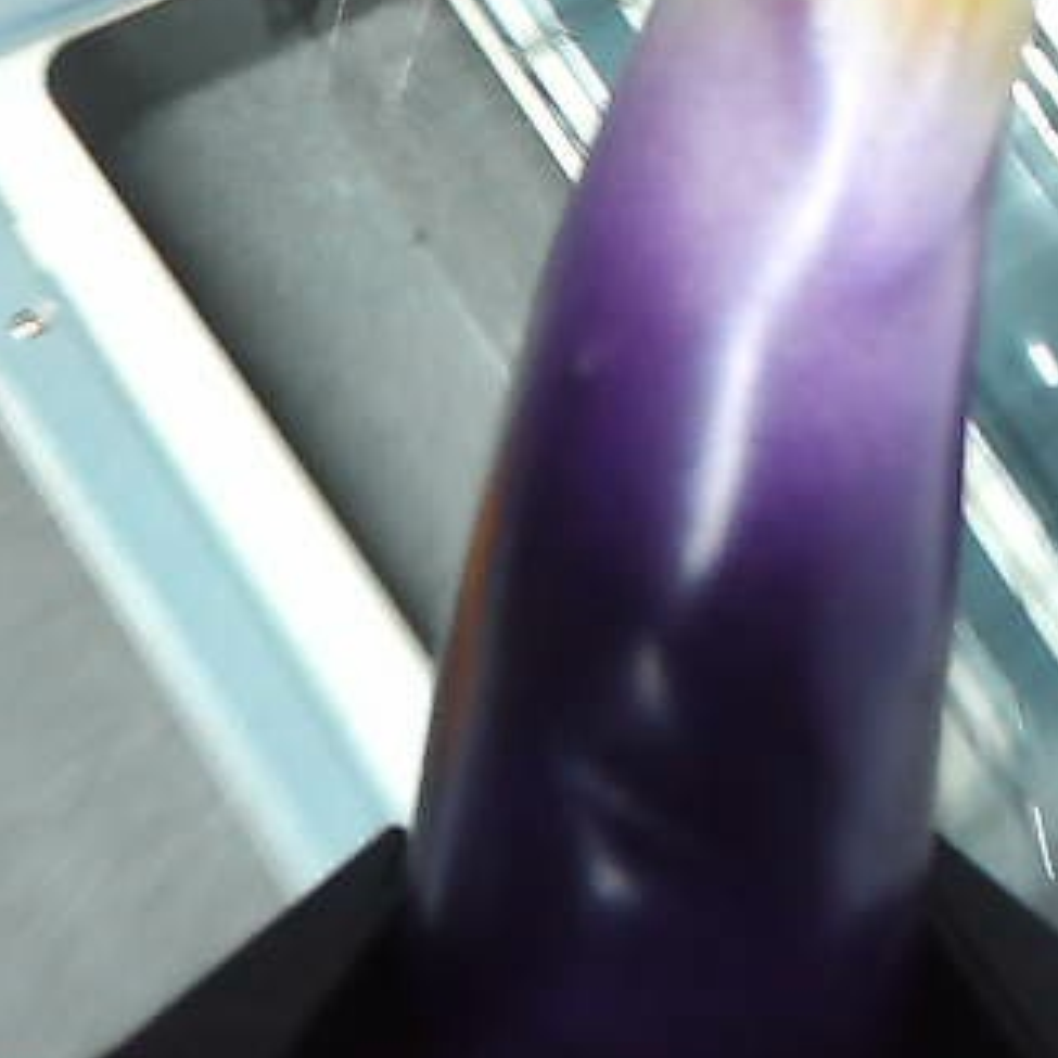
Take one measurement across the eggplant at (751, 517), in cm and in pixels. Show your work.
Real size ≈ 3.0 cm
Edge pixels: (486, 491), (962, 539)
Size in pixels = √((962 − 486)² + (539 − 491)²) = 478 px
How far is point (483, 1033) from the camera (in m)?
0.086
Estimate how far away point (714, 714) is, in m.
0.083
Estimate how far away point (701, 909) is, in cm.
8.3
